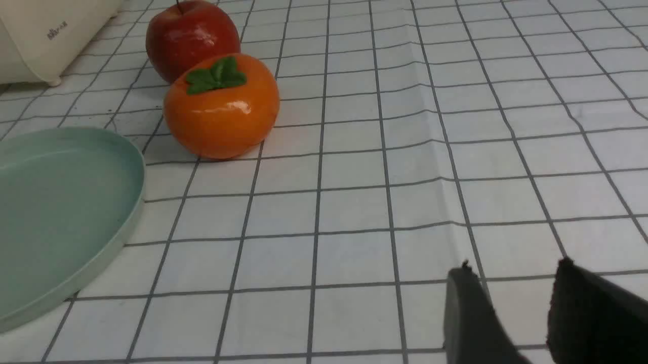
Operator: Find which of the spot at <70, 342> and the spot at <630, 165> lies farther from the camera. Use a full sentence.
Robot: Between the spot at <70, 342> and the spot at <630, 165>, the greater distance from the camera belongs to the spot at <630, 165>.
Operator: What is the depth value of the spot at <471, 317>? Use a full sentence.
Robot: From the lens, the spot at <471, 317> is about 8.9 cm away.
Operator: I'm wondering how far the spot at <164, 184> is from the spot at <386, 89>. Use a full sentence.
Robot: As the crow flies, the spot at <386, 89> to the spot at <164, 184> is 20.1 cm.
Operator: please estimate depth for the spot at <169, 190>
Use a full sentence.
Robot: The camera is separated from the spot at <169, 190> by 33.5 cm.
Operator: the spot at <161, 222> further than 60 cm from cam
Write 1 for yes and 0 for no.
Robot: 0
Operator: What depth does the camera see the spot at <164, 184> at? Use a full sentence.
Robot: The spot at <164, 184> is at a depth of 34.1 cm.
